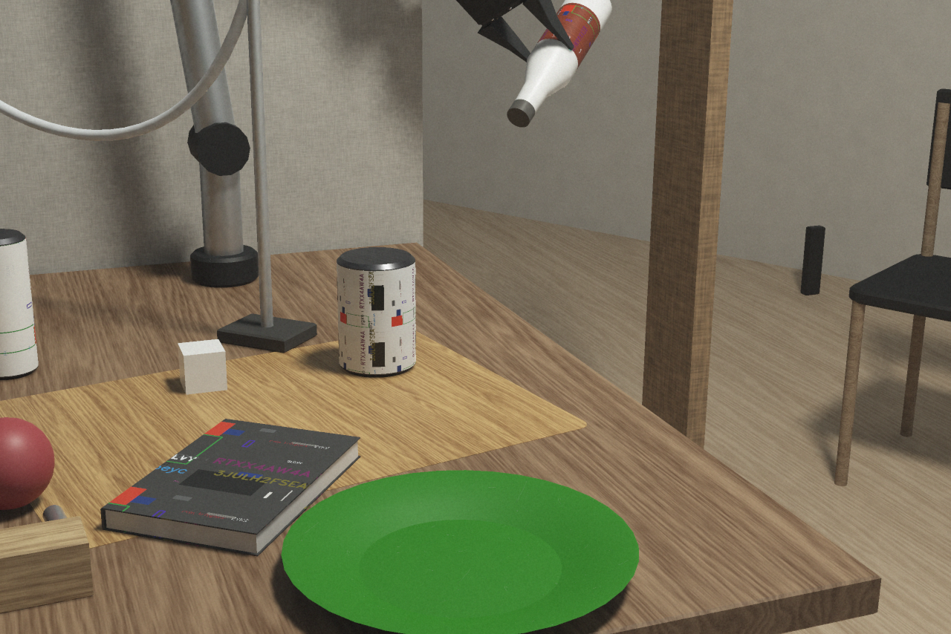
* **camera depth of the bottle at (557,57):** 1.6 m
* **line length the bottle at (557,57) to the can at (377,311):** 0.5 m
* **the spot at pixel (614,52) distance from viewpoint:** 5.0 m
* **d(the book at (233,486), the spot at pixel (213,275)):** 0.6 m
